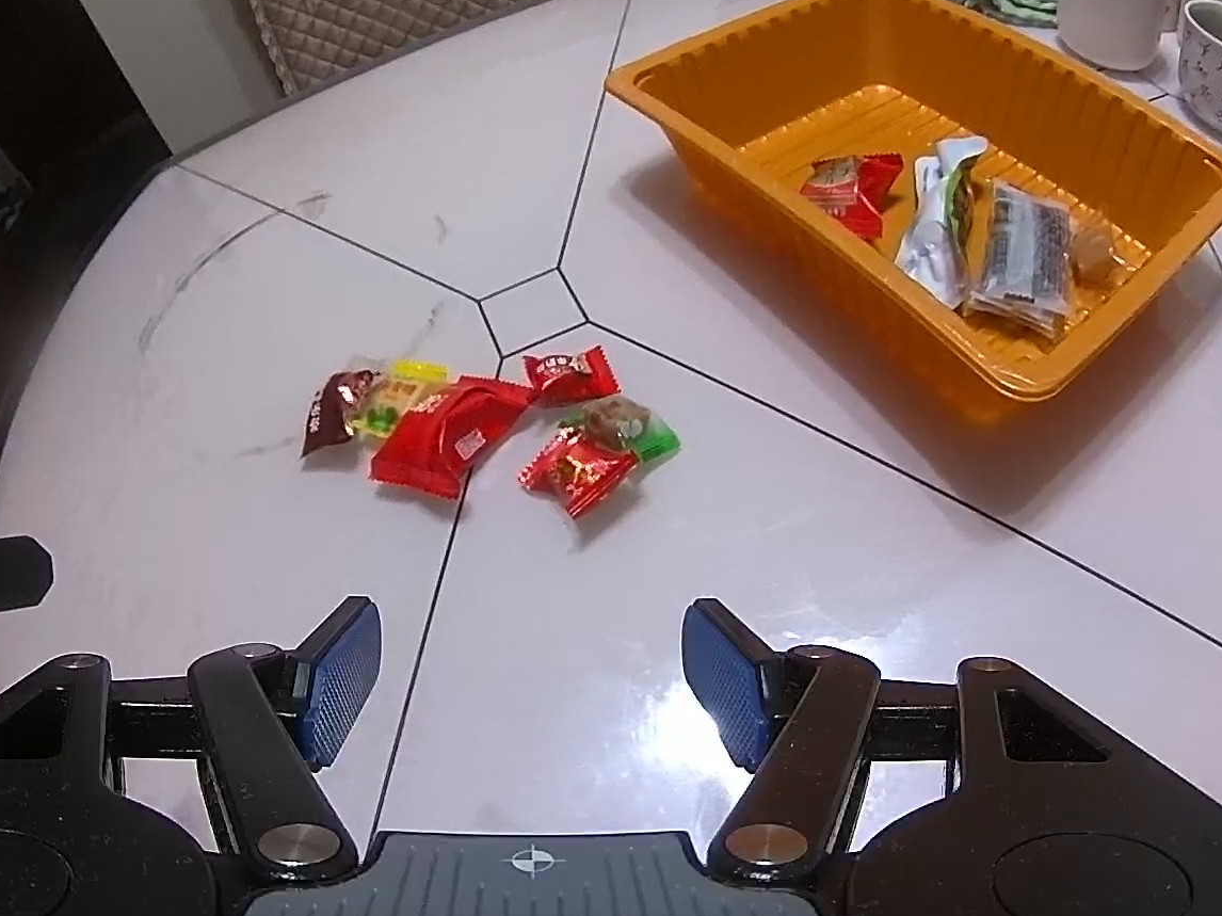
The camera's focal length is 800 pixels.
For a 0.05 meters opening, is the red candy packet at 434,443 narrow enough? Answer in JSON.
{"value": true}
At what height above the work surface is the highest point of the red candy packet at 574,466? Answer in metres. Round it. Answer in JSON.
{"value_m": 0.02}
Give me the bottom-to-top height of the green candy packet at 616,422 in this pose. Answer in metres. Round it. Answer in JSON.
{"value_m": 0.02}
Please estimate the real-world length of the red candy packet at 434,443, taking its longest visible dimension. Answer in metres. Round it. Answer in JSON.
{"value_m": 0.06}
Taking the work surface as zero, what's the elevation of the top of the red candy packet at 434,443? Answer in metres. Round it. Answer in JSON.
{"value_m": 0.03}
